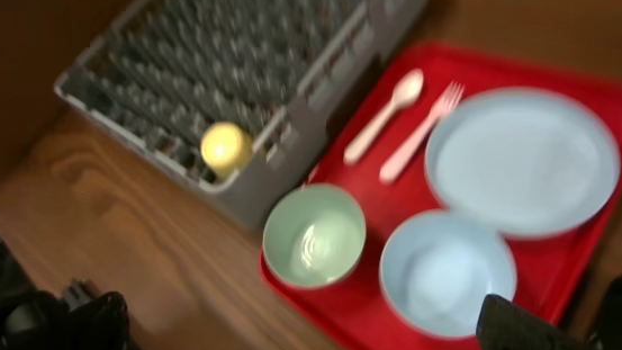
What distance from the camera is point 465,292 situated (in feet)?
1.200

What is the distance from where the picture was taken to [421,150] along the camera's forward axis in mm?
466

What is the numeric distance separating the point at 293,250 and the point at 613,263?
32.3cm

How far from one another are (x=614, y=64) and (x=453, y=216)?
0.294 meters

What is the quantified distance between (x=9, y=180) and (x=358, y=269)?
0.746 m

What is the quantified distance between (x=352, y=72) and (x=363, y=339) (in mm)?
340

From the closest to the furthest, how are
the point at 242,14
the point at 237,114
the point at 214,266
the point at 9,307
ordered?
the point at 9,307
the point at 214,266
the point at 237,114
the point at 242,14

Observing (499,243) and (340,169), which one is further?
(340,169)

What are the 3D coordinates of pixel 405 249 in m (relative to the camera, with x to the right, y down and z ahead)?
(0.099, 0.078, 0.383)

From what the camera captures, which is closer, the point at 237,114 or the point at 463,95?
the point at 463,95

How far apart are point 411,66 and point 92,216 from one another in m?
0.563

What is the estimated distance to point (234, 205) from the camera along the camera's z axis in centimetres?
43.0

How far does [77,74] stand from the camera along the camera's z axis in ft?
2.174

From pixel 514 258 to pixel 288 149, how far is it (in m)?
0.278

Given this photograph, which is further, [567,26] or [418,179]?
[567,26]

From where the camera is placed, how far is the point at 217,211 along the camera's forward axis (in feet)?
1.709

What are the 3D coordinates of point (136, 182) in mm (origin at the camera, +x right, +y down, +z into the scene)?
(-293, 13, 604)

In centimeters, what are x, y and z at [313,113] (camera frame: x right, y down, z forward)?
(0.3, -8.0, 47.7)

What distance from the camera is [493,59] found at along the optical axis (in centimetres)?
48.3

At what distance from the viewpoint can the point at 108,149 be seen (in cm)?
67.3

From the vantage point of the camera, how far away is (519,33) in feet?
1.674

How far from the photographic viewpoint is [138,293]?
1.630ft

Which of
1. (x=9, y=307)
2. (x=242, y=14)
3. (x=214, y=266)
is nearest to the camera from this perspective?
(x=9, y=307)
